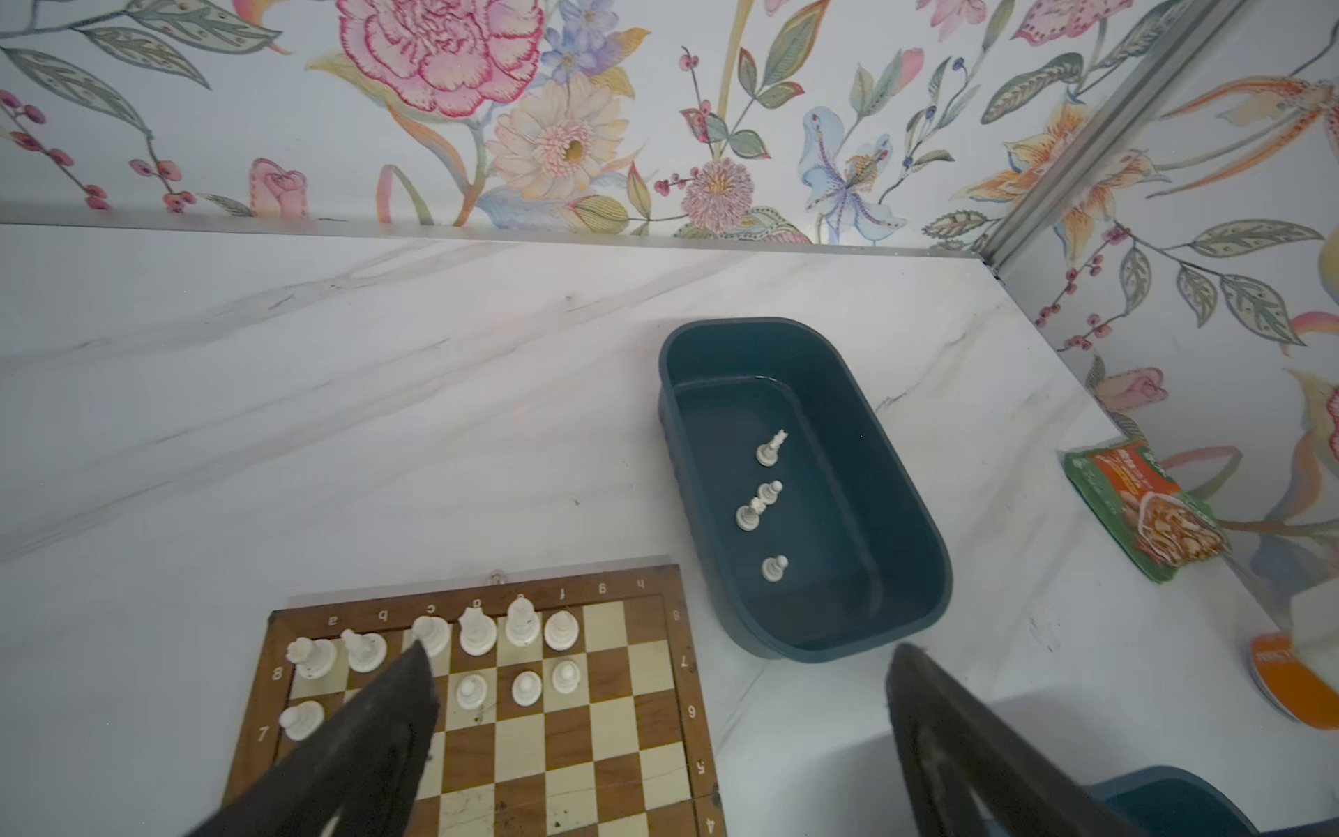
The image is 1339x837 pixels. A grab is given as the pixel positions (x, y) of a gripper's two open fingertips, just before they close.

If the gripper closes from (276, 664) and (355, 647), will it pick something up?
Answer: No

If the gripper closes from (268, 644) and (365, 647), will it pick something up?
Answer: No

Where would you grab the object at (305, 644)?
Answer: [[314, 621], [315, 693]]

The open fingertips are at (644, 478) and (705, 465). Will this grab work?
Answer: Yes

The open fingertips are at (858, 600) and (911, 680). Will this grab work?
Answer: Yes

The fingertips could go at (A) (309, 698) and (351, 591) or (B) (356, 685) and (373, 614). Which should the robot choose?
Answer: B

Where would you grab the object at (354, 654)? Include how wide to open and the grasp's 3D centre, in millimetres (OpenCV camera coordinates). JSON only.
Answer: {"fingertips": [[347, 683], [378, 616]], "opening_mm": 32, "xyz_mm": [-164, 124, 256]}

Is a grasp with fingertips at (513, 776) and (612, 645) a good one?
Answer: No

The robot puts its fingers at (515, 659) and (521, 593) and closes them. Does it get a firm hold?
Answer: Yes

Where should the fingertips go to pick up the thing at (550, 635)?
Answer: [[518, 663], [522, 591]]

